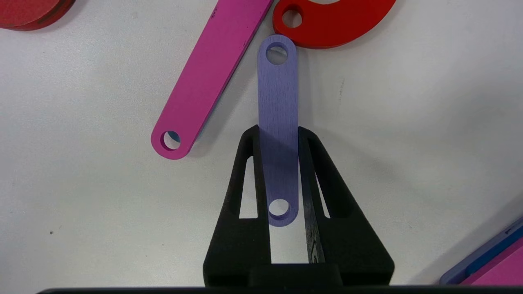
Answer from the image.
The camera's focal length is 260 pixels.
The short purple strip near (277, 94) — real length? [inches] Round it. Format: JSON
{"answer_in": 3}
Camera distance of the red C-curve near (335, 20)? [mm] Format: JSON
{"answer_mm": 118}
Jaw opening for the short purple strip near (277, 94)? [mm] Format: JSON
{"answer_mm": 16}
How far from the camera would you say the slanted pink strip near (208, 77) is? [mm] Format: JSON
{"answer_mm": 122}
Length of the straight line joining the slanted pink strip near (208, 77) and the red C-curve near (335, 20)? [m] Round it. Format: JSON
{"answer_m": 0.06}
